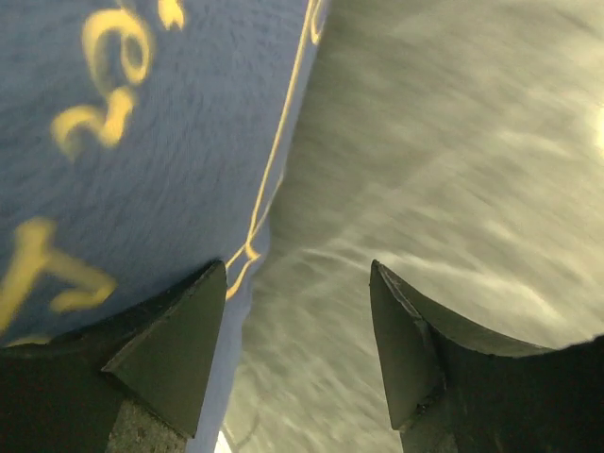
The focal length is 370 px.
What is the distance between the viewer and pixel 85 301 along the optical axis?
0.291 ft

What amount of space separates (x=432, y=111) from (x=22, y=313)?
160mm

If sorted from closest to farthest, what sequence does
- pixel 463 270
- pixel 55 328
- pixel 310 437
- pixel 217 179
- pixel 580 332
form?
pixel 55 328 → pixel 217 179 → pixel 580 332 → pixel 463 270 → pixel 310 437

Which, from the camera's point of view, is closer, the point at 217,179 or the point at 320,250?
the point at 217,179

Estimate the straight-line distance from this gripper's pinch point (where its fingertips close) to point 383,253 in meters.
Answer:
0.064

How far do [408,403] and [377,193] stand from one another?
11.4 cm

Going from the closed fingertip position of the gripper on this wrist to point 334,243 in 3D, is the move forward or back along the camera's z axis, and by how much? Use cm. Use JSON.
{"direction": "forward", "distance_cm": 6.0}

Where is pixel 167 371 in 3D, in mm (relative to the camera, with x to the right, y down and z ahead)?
(-34, 35, 88)

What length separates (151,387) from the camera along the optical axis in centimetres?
8.0

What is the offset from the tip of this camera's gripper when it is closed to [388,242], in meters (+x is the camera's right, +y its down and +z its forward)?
(0.046, -0.009, 0.043)

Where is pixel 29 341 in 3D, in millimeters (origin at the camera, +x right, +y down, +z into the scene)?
(-60, 25, 78)

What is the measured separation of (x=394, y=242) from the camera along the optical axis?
191mm

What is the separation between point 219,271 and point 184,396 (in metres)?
0.046

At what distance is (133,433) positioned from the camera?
0.075 m

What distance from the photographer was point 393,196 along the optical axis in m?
0.184

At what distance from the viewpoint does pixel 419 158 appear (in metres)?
0.173

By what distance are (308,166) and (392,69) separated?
2.50 inches

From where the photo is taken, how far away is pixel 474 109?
157mm

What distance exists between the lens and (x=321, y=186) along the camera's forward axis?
199 millimetres

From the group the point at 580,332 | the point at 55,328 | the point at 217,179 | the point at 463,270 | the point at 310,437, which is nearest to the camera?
the point at 55,328

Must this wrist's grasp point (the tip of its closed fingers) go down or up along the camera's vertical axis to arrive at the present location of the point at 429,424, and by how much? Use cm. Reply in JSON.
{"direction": "down", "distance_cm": 2.2}

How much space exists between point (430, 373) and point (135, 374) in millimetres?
58

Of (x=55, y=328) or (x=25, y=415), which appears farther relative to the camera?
(x=55, y=328)

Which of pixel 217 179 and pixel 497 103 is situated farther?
pixel 497 103

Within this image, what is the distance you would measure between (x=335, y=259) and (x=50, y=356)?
0.556ft

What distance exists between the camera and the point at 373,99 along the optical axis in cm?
17.5

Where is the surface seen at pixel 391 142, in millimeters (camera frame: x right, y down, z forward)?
(39, -39, 177)
